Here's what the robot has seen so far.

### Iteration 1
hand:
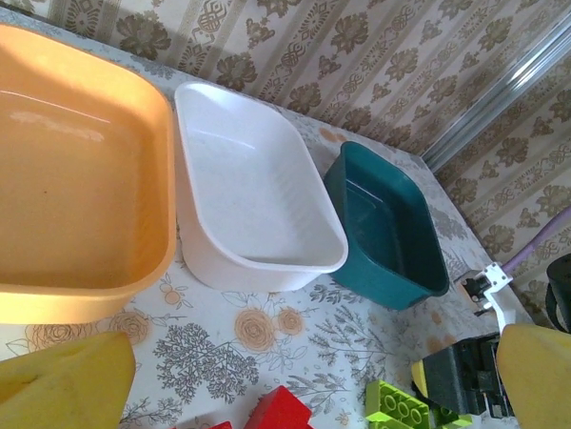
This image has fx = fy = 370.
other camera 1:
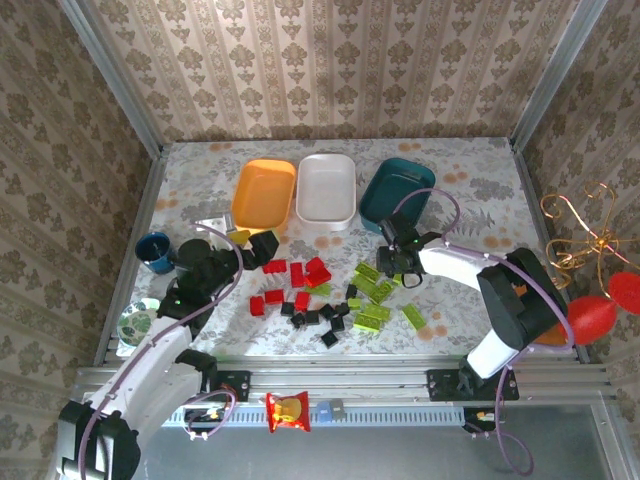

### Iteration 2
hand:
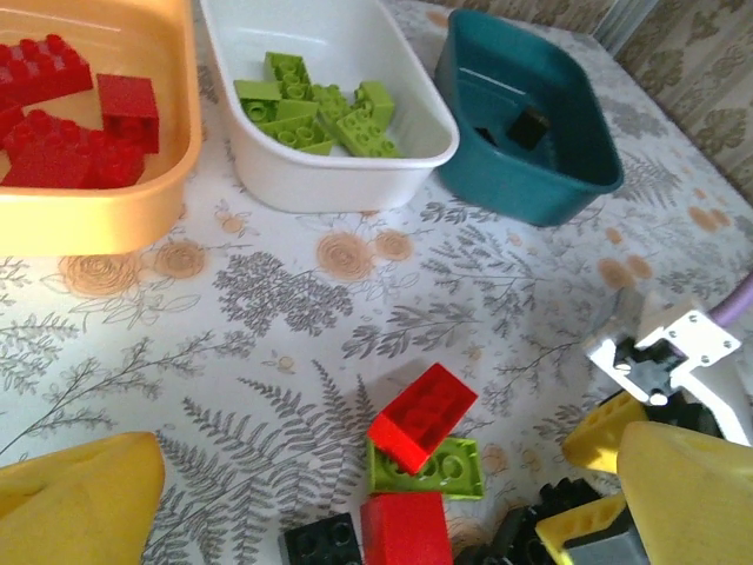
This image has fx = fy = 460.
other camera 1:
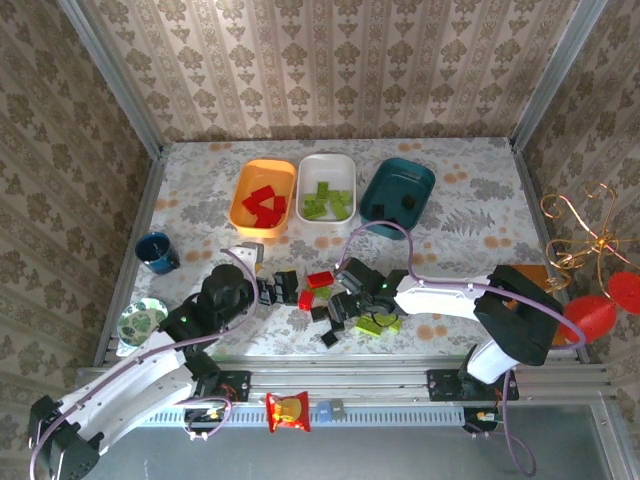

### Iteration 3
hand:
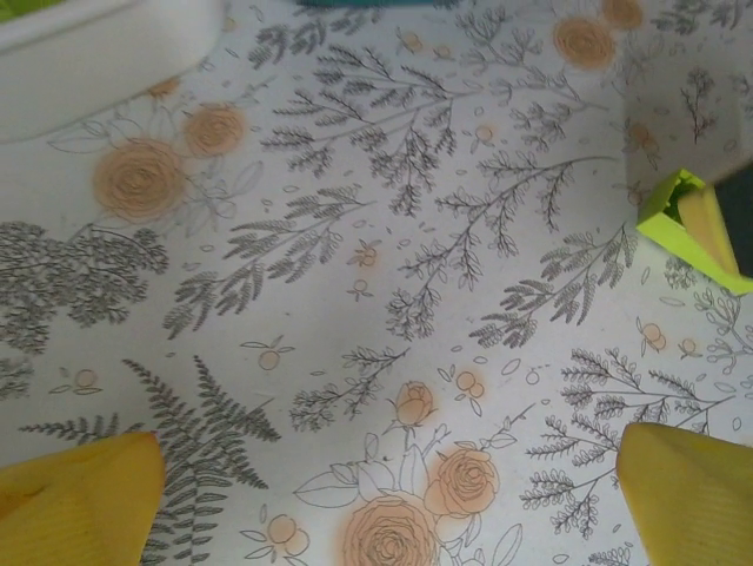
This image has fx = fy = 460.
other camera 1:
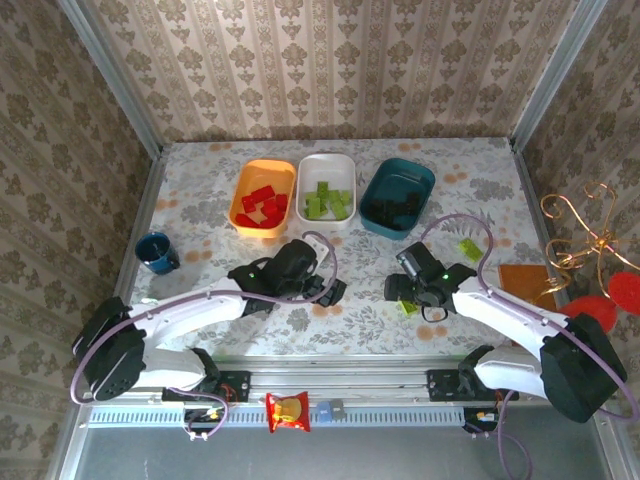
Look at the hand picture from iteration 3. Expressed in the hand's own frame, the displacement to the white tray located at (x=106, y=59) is 11.4 cm left, 7.3 cm up and 13.7 cm forward.
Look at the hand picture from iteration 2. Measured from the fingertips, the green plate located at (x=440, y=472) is 17.1 cm away.
